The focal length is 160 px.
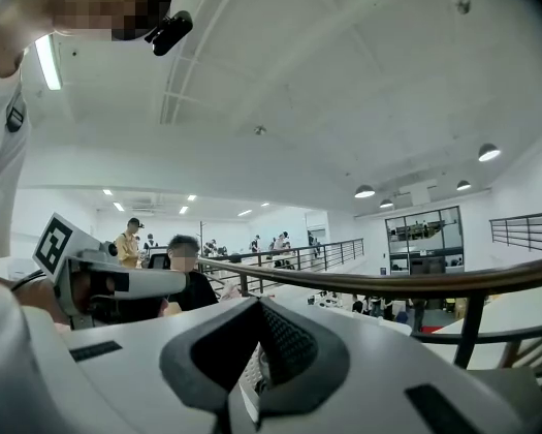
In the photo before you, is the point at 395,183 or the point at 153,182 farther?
the point at 395,183

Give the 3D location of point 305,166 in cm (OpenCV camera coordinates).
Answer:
(93.5, -137.0, 409.6)

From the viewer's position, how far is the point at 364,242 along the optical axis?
20.416 feet

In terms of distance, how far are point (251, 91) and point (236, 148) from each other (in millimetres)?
1157

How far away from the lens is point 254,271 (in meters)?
1.08

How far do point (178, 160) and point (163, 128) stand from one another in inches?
25.97

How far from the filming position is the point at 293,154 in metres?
3.81

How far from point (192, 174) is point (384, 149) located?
4.39 meters

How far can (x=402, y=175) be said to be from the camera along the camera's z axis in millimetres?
4189

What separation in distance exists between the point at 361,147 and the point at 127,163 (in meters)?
4.76

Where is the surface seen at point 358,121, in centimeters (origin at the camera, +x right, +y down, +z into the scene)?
(177.9, -192.8, 263.2)

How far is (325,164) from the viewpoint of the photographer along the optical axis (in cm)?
411.2

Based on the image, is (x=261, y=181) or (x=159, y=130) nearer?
(x=159, y=130)

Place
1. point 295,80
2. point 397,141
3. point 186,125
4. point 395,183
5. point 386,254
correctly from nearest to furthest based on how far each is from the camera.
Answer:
point 295,80, point 186,125, point 397,141, point 395,183, point 386,254

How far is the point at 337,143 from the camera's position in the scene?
10.787ft

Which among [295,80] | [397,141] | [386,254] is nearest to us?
[295,80]

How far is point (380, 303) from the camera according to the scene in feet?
14.70

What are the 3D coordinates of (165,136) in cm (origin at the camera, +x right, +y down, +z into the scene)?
(-179.0, -139.2, 217.0)

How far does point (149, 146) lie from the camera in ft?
6.59

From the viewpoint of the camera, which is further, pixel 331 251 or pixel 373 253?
pixel 373 253

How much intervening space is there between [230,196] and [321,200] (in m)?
2.87

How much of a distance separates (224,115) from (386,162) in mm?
4312

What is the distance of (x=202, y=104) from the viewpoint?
2073mm
